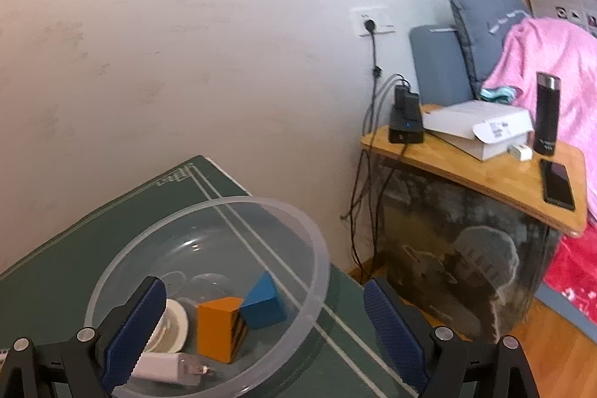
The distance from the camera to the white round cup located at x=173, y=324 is 0.182 meters.
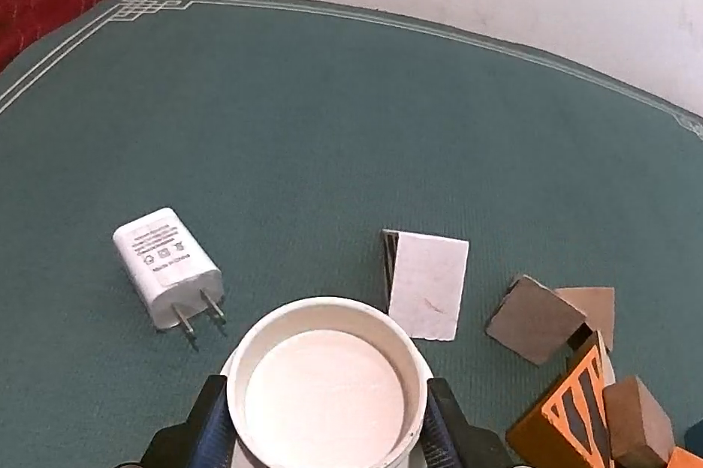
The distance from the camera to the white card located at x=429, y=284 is 0.180 meters.
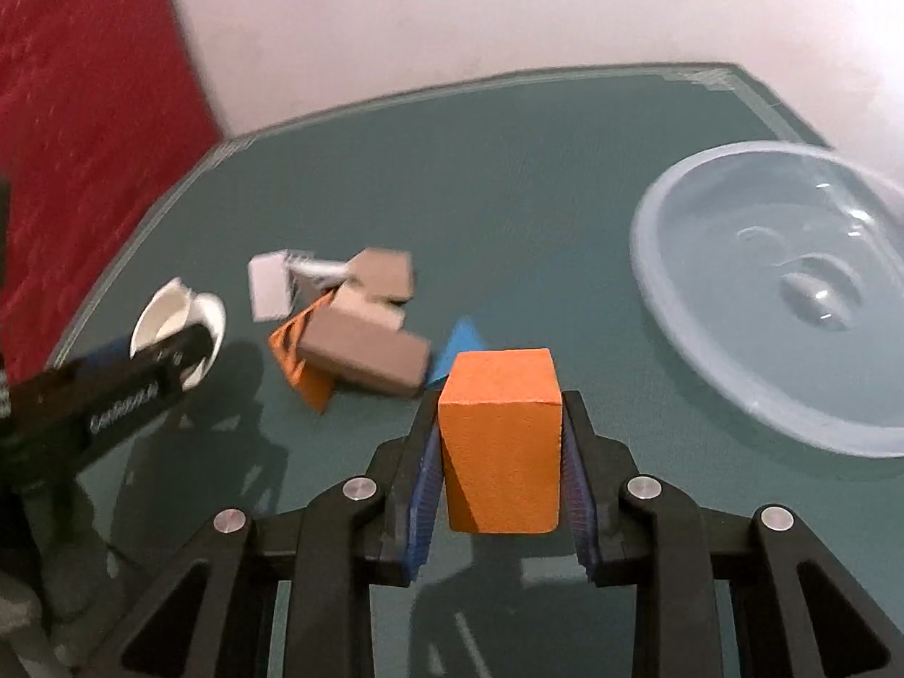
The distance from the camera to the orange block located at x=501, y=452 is 0.099 meters.
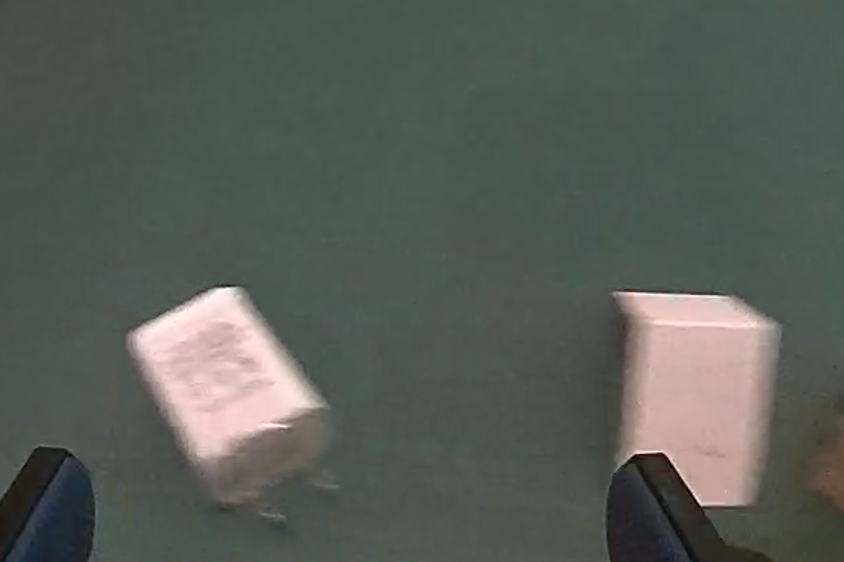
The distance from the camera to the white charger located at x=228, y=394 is 0.182 meters.
